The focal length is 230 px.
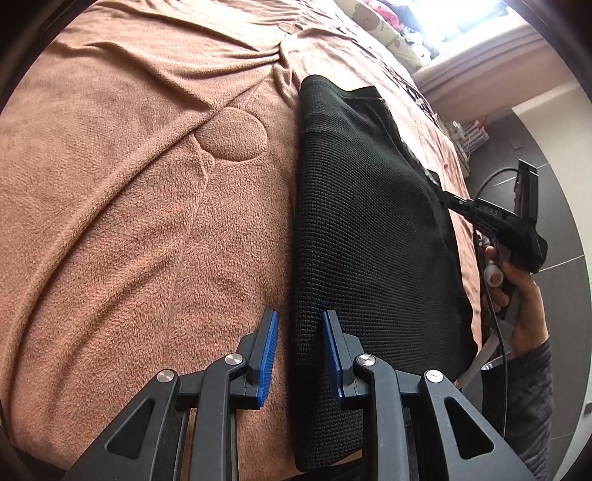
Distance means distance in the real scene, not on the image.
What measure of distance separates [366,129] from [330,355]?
21.2 cm

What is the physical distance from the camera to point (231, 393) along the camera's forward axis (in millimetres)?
63

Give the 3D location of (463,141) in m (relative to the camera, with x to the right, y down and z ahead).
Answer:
(1.170, -0.824, 1.149)

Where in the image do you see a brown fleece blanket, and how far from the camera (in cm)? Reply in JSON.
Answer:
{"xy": [122, 207], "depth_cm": 8.8}

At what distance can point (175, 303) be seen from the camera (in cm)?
9.4

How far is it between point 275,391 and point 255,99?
218 millimetres

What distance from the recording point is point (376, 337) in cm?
14.8

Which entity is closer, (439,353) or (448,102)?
(439,353)

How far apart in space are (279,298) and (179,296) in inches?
2.17

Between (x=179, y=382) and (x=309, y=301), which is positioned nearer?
(x=179, y=382)

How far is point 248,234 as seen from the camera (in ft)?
0.419

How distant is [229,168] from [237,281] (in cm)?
7.2

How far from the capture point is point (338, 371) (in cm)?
7.2

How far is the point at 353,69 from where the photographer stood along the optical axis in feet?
1.170

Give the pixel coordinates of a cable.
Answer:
(491, 176)

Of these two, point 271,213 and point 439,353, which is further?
point 439,353

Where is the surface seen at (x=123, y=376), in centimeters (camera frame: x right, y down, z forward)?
(-7.4, 5.1, 6.7)

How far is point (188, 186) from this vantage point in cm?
11.4

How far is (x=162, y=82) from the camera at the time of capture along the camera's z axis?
0.357 ft

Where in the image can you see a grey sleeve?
(533, 403)

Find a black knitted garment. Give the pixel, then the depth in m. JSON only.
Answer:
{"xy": [370, 237], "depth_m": 0.163}
